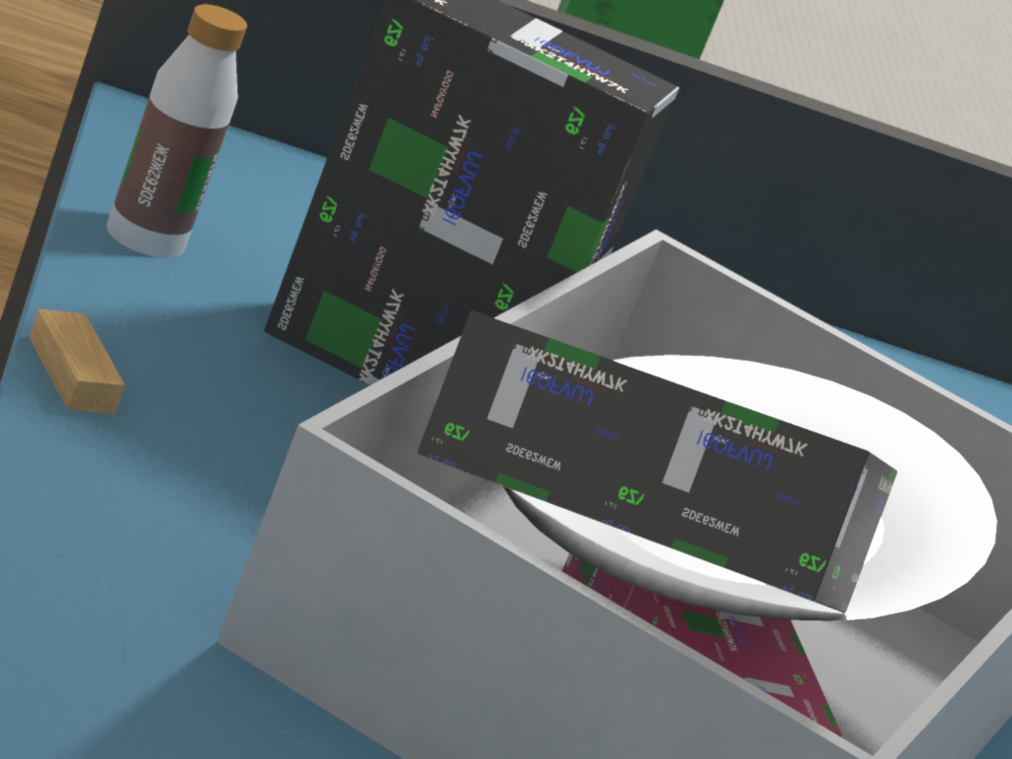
(1) Can you tell how far the block seen at <76, 362> is from the camera (metres)?
Solution: 1.60 m
(2) If you measured straight from the box seen at <463, 181> to the block seen at <76, 362> with a ruler, what would you get (metres)?
Solution: 0.23 m
(3) Can you tell how far the bottle seen at <179, 137> is from the camera (metres)?
Solution: 1.75 m
(4) Which one is closer up, the spot at pixel <400, 749> or the box seen at <463, 181>?
Solution: the spot at pixel <400, 749>
(5) Say the depth of the spot at pixel <902, 656>. Use metres.
Solution: 1.67 m
